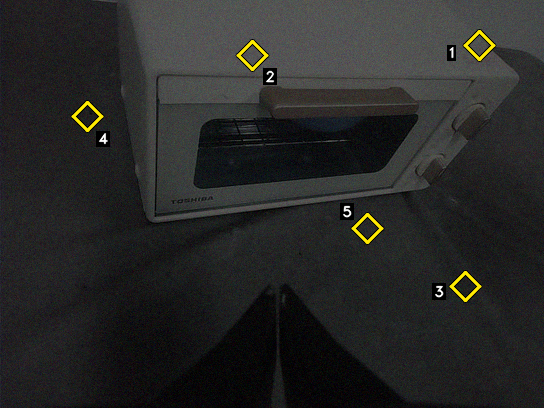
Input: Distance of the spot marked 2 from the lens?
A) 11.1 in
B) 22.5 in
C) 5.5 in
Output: A
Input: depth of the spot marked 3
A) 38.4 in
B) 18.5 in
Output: B
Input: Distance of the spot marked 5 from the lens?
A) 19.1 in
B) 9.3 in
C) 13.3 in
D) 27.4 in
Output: A
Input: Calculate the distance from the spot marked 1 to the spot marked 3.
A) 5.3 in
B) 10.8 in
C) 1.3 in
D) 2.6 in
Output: B
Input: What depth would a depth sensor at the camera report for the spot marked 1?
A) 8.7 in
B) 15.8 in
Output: B
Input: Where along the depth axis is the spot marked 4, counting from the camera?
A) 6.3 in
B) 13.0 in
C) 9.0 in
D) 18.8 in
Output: D
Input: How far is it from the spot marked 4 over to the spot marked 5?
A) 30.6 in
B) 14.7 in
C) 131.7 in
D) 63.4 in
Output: B
